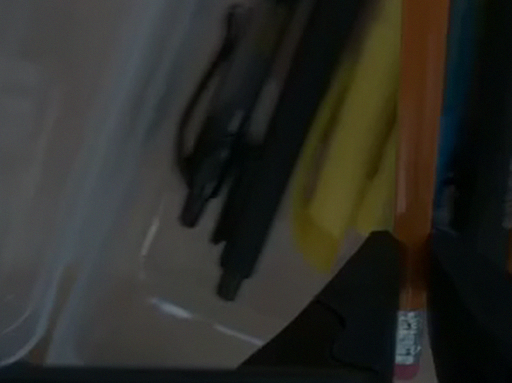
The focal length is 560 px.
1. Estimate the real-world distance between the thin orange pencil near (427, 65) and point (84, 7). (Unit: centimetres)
About 8.4 centimetres, straight-line.
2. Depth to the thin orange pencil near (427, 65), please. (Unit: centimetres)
That's 8.1 centimetres.
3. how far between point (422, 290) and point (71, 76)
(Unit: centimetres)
Approximately 9.5 centimetres.
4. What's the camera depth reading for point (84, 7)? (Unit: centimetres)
About 13.0 centimetres.
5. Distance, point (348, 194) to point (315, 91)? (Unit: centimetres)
2.5 centimetres
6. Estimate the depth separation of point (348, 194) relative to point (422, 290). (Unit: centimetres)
Point (348, 194) sits 3.1 centimetres further back.
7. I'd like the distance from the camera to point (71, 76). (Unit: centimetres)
It's about 13.7 centimetres away.
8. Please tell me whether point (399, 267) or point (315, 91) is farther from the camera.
Point (315, 91), by depth.
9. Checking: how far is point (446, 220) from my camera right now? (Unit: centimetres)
Estimated at 12.0 centimetres.
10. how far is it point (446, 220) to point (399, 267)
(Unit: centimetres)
It comes to 4.0 centimetres.
